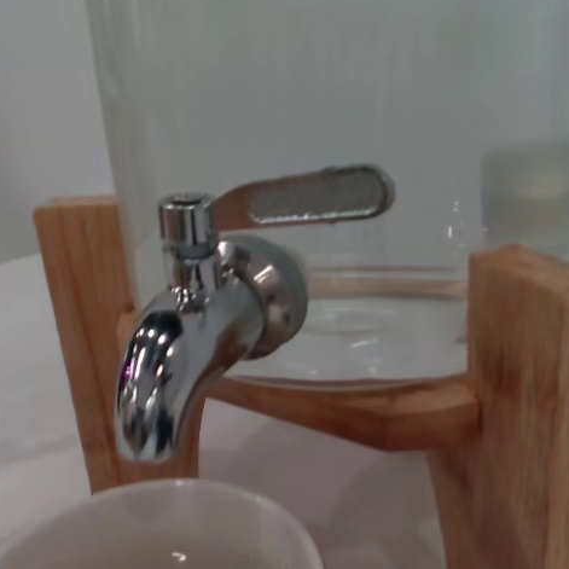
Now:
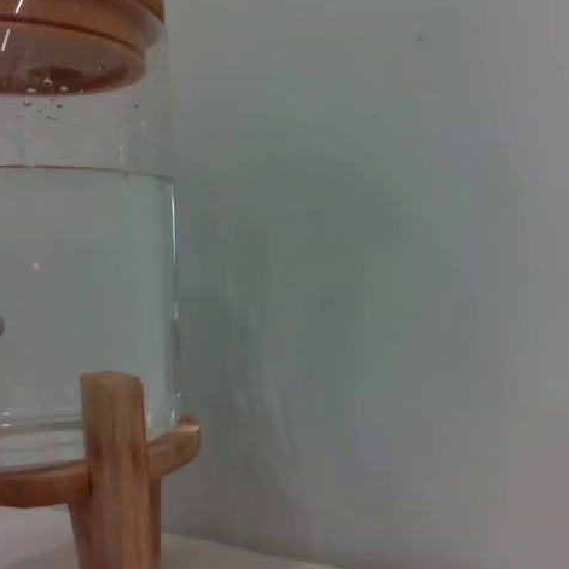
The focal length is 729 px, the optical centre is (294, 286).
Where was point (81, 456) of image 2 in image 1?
[459, 370]
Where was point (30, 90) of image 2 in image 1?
out of view
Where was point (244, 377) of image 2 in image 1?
out of view
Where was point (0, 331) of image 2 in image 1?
[389, 204]
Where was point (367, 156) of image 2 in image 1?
out of view
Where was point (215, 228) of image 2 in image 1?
out of view
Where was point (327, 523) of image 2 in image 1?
out of view
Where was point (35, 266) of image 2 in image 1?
[400, 61]
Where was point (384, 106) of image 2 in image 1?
out of view
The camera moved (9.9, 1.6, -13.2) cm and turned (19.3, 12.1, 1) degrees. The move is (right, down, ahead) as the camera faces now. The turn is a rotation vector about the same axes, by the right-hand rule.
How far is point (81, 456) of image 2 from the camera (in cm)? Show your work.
Match in image 1: (459, 370)
Lens distortion: small
Without the rotation = (459, 370) rotated by (-19.3, -12.1, -1) degrees = (313, 632)
Disparity in x = 313 - 81 = 232 px
Pixels from centre = 313 - 294 = 19 px
Depth = (focal length · move right - pixels from centre · move ahead) / disparity = (729 · 9.9 - 19 · (-13.2)) / 232 = (7217.1 - (-250.8)) / 232 = 7467.9 / 232 = 32.2 cm
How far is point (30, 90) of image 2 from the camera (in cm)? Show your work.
Match in image 1: out of view, so can't triangulate
Depth ≈ 31.8 cm
